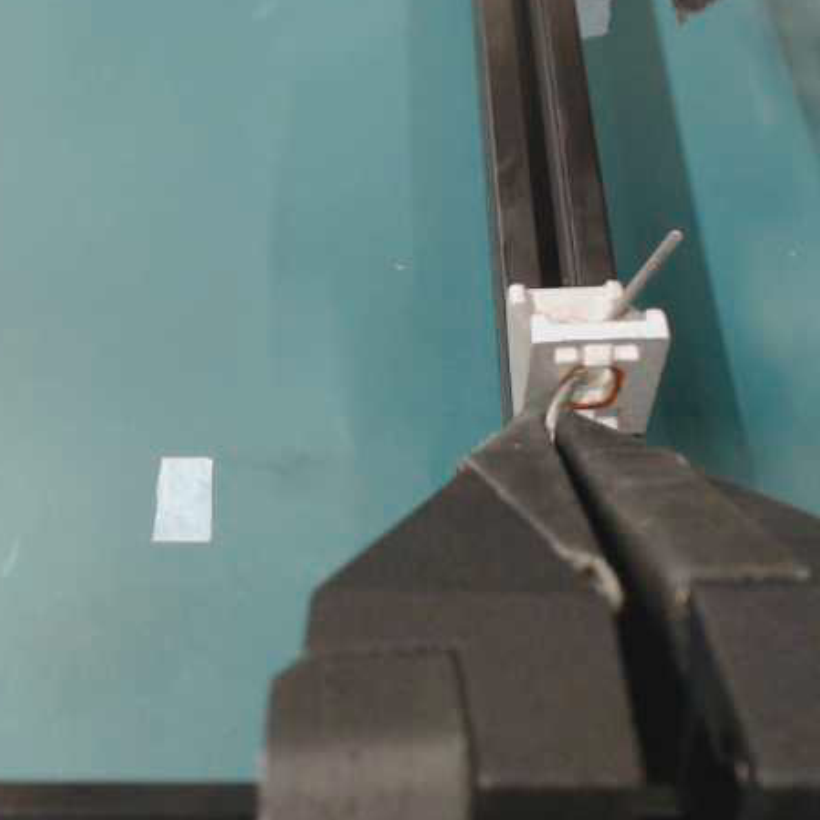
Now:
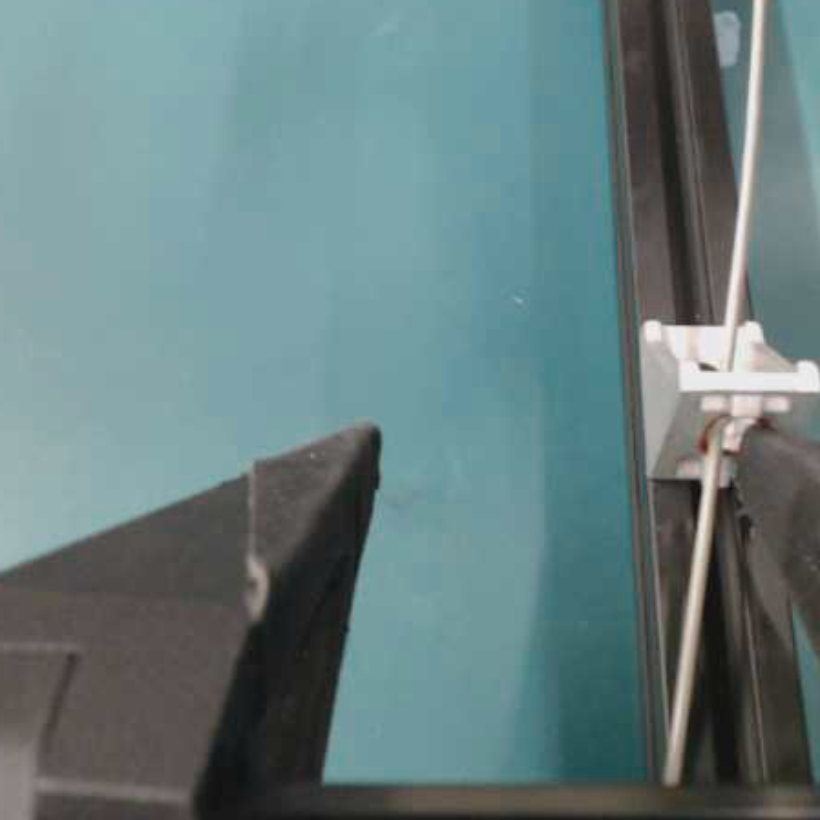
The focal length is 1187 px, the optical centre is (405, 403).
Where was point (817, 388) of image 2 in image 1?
[664, 333]
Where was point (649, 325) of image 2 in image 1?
[513, 290]
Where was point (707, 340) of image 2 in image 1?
[568, 300]
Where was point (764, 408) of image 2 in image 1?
[615, 356]
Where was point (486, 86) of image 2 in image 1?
[366, 69]
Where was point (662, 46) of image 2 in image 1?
[527, 24]
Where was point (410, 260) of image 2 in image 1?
[293, 239]
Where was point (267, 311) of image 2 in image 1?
[154, 293]
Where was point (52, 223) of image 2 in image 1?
out of view
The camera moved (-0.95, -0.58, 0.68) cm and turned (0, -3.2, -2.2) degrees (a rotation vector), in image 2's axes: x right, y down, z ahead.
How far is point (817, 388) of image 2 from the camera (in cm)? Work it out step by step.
Match in image 1: (664, 333)
Lens distortion: small
Without the rotation = (664, 333) rotated by (0, 3.2, 2.2) degrees = (737, 343)
Parallax in x = 737 - 817 = -80 px
Pixels from centre = 737 - 405 = 332 px
Depth = (focal length * move right - pixels from centre * move ahead) / parallax = (1187 * (-0.95) - 332 * 0.68) / (-80) = (-1127.65 - 225.76) / (-80) = -1353.41 / (-80) = 16.9 cm
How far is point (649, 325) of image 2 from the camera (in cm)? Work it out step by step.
Match in image 1: (513, 290)
Lens distortion: small
Without the rotation = (513, 290) rotated by (0, 3.2, 2.2) degrees = (585, 295)
Parallax in x = 585 - 649 = -64 px
Pixels from centre = 585 - 405 = 180 px
Depth = (focal length * move right - pixels from centre * move ahead) / parallax = (1187 * (-0.95) - 180 * 0.68) / (-64) = (-1127.65 - 122.4) / (-64) = -1250.05 / (-64) = 19.5 cm
